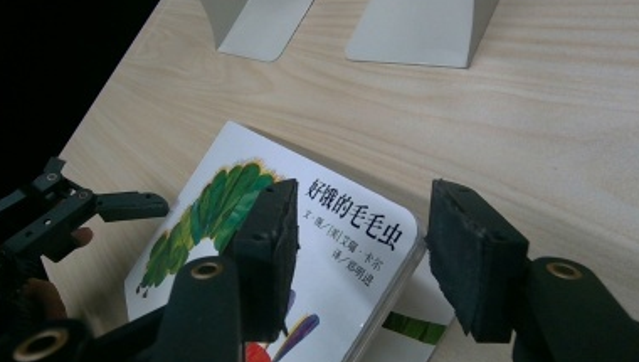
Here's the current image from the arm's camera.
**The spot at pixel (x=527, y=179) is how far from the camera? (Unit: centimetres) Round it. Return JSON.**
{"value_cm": 15}

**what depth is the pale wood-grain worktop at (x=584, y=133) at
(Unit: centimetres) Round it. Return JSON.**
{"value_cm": 14}

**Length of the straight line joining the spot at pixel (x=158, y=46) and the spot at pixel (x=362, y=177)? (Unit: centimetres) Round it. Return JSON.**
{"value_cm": 33}

